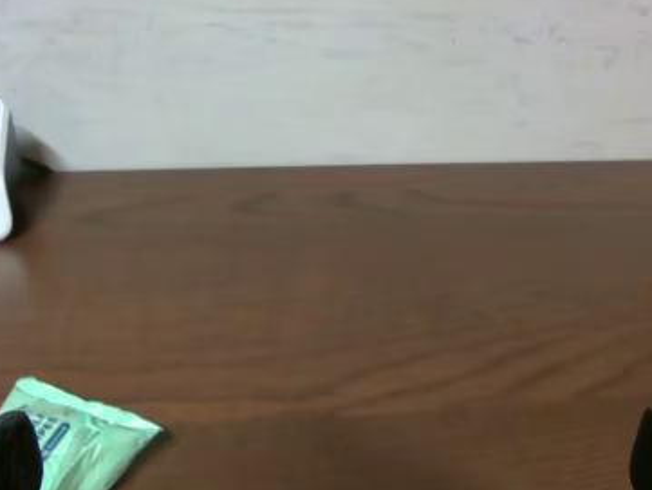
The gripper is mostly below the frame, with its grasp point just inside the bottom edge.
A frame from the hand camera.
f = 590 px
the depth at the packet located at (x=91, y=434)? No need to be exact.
The packet located at (x=91, y=434) appears at a camera distance of 270 mm.
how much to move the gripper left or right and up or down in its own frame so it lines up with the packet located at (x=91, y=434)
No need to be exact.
Aligning the claw with the packet located at (x=91, y=434) in the gripper's frame takes 111 mm left and 117 mm down.
